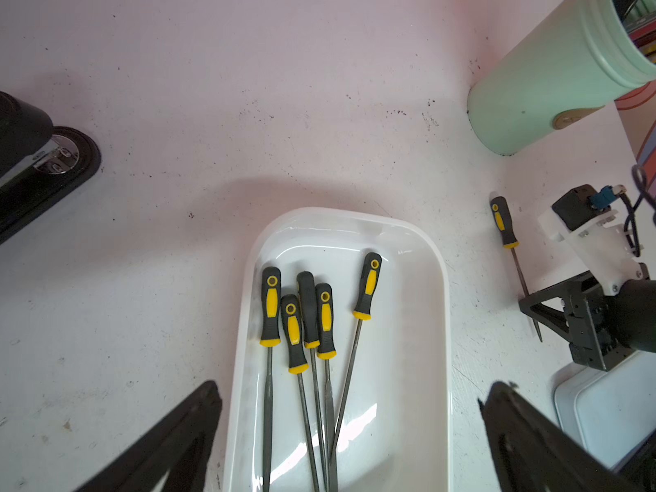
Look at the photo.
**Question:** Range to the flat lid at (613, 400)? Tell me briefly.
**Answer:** Somewhere near 30.6 cm.

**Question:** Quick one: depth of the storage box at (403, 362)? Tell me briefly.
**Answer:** Around 27.1 cm.

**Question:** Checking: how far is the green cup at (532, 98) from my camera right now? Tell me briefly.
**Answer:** It's roughly 27.5 cm from the lens.

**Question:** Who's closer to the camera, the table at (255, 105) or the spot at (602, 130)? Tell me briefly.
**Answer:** It's the table at (255, 105).

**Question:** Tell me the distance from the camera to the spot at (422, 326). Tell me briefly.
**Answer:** 25.4 cm, roughly.

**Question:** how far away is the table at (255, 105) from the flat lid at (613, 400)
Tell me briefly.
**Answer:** Best guess: 51.9 cm.

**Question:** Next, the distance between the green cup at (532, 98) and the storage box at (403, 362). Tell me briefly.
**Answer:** About 29.5 cm, straight-line.

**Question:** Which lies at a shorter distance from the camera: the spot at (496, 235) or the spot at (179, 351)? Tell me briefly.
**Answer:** The spot at (179, 351).

